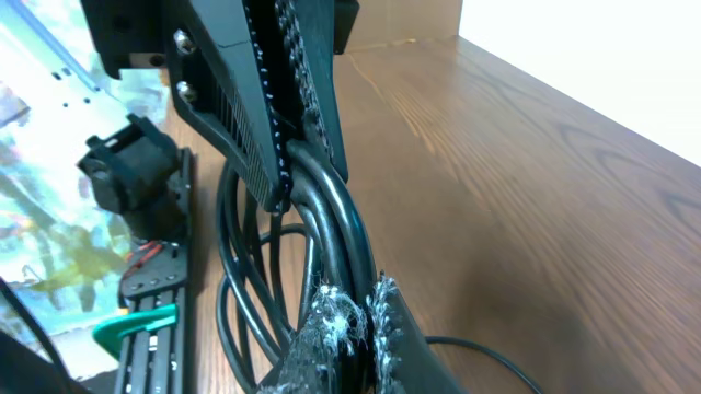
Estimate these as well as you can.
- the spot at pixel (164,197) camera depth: 16.6 inches.
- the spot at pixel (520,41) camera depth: 32.2 inches.
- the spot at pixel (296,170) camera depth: 3.8 inches.
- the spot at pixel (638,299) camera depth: 14.9 inches.
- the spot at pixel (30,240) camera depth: 41.9 inches.
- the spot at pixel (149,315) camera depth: 14.5 inches.
